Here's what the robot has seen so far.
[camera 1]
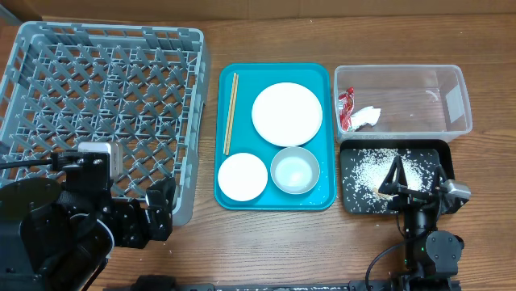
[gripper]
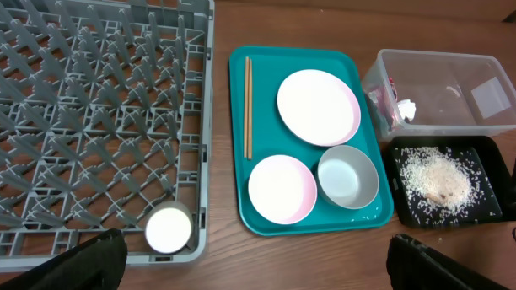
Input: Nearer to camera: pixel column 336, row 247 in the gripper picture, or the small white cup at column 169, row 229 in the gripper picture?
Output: the small white cup at column 169, row 229 in the gripper picture
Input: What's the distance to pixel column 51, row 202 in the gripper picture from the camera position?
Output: 41.5 centimetres
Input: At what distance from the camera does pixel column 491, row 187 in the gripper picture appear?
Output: 60.7 centimetres
